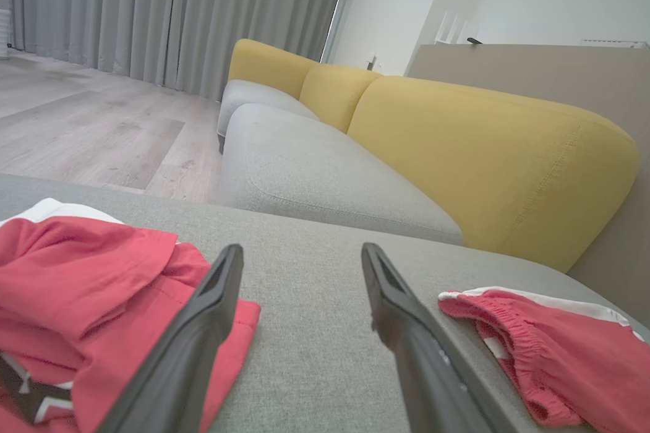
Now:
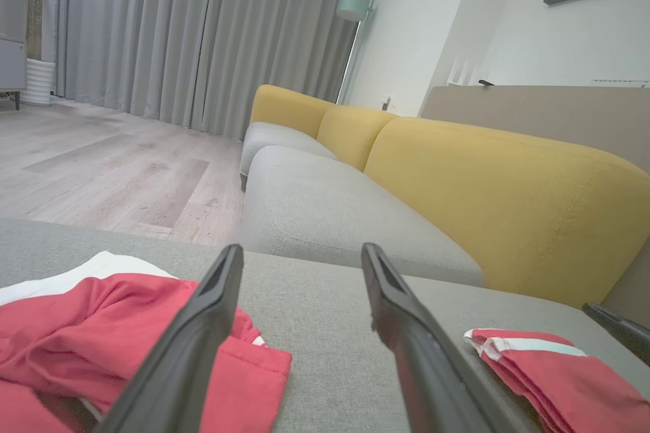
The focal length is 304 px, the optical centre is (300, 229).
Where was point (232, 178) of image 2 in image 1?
[210, 140]
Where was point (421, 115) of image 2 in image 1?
[407, 74]
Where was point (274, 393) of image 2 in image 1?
[239, 345]
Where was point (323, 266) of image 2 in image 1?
[301, 221]
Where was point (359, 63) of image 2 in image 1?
[344, 19]
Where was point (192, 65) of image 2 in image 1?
[163, 15]
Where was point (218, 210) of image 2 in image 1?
[194, 172]
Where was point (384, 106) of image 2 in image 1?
[369, 65]
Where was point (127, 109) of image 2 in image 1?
[93, 65]
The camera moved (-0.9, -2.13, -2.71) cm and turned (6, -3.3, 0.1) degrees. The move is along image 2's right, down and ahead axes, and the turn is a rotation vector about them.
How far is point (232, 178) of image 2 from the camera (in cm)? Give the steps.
Match in image 1: (210, 140)
Lens distortion: small
Without the rotation = (210, 140) rotated by (-6, 3.3, -0.1) degrees = (231, 175)
Parallax in y = 175 - 178 = -3 px, too small to triangulate
Estimated depth ≈ 199.6 cm
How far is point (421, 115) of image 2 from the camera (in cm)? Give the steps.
Match in image 1: (407, 74)
Lens distortion: small
Without the rotation = (407, 74) rotated by (-6, 3.3, -0.1) degrees = (421, 109)
Parallax in y = 109 - 115 = -6 px, too small to triangulate
Estimated depth ≈ 181.2 cm
